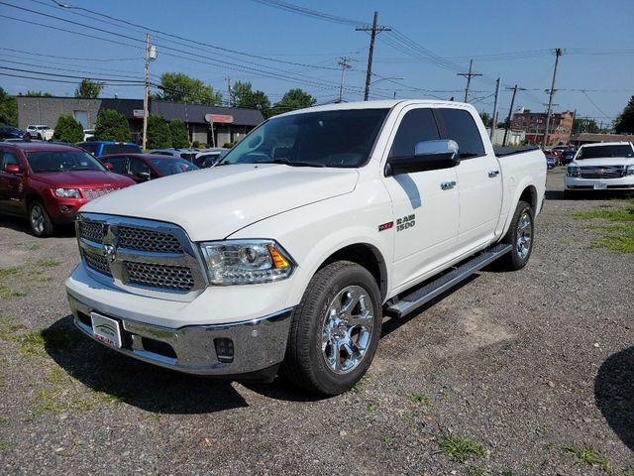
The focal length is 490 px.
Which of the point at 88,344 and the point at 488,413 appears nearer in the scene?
the point at 488,413

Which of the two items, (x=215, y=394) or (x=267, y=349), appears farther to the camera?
(x=215, y=394)

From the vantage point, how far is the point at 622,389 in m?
3.29

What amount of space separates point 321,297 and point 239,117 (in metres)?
61.4

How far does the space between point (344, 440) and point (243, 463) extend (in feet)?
1.87

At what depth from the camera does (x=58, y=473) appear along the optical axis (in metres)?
2.50

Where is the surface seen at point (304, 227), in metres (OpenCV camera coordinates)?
(-0.07, -0.06, 2.77)

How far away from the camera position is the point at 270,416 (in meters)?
2.99

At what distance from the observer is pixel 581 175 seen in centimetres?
1482

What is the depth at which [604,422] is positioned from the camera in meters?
2.90

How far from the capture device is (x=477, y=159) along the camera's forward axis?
15.7 ft

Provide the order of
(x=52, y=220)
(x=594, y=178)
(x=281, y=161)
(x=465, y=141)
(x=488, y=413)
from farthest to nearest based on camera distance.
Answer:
(x=594, y=178)
(x=52, y=220)
(x=465, y=141)
(x=281, y=161)
(x=488, y=413)

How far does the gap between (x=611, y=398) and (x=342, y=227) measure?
6.79 ft

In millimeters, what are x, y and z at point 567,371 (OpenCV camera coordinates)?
(1804, 961, 3547)

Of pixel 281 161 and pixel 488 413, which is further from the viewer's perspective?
pixel 281 161

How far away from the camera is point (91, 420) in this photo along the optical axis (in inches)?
117

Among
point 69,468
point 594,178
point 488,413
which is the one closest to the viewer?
point 69,468

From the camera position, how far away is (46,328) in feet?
14.3

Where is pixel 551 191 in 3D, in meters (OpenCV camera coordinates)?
(8.89, -1.75, 18.66)

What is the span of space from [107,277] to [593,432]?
119 inches

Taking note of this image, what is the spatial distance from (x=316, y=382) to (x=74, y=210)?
22.2ft

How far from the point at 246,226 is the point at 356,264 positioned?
862mm

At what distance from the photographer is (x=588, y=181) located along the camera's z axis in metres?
14.6
